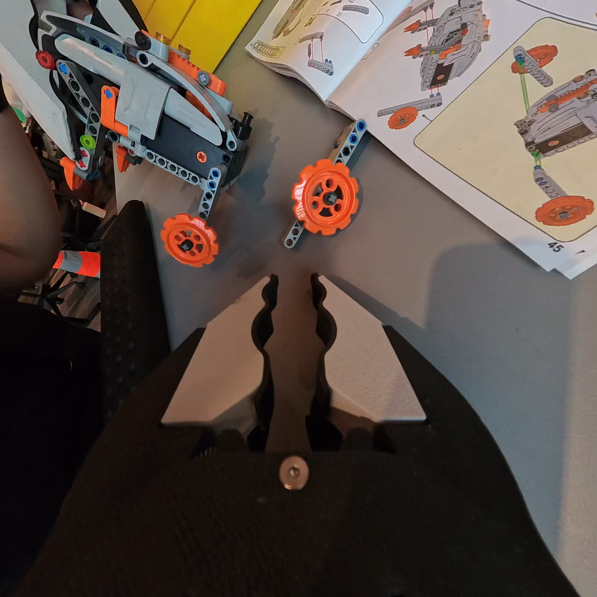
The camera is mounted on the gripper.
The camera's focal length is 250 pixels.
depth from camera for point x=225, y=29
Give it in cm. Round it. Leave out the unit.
29
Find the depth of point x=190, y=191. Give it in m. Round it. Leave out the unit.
0.28
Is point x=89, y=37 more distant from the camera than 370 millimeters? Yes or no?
no
